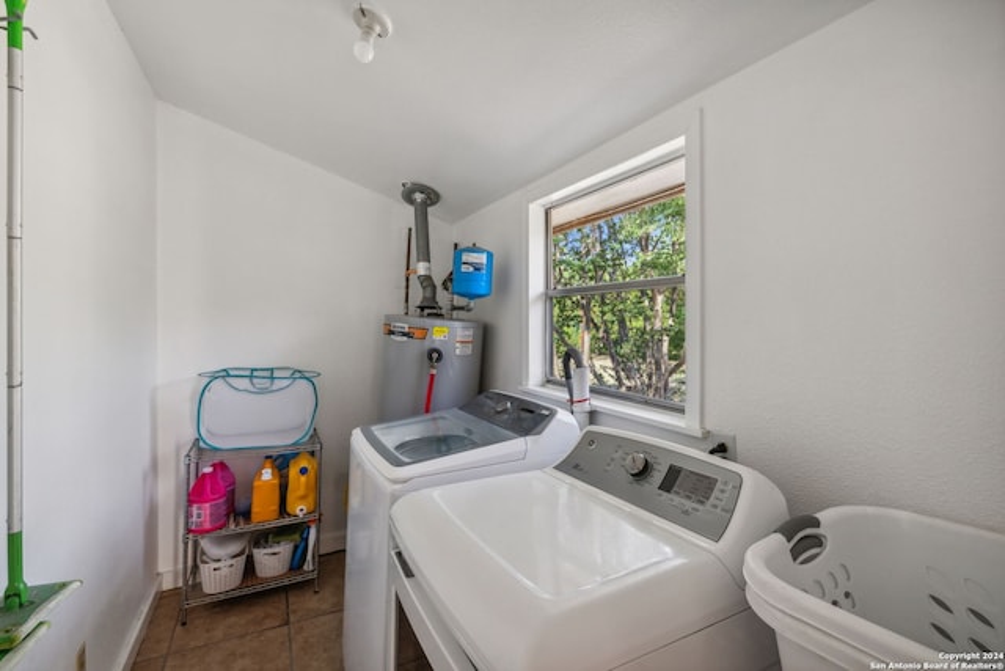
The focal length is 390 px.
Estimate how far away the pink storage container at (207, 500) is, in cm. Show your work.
Endpoints: (206, 466), (206, 533)
Actual size ~ 31.2 cm
Apparent size = 533 - 466 = 67 px
Depth = focal length * actual size / apparent size = 390 * 31.2 / 67 = 181.6 cm
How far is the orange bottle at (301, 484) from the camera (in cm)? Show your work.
Endpoints: (302, 452), (301, 516)
Actual size ~ 32.8 cm
Apparent size = sqrt((302 - 301)**2 + (516 - 452)**2) = 64 px
Depth = focal length * actual size / apparent size = 390 * 32.8 / 64 = 199.9 cm
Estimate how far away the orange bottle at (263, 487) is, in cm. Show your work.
Endpoints: (267, 457), (264, 522)
Actual size ~ 32.4 cm
Apparent size = sqrt((267 - 264)**2 + (522 - 457)**2) = 65 px
Depth = focal length * actual size / apparent size = 390 * 32.4 / 65 = 194.4 cm
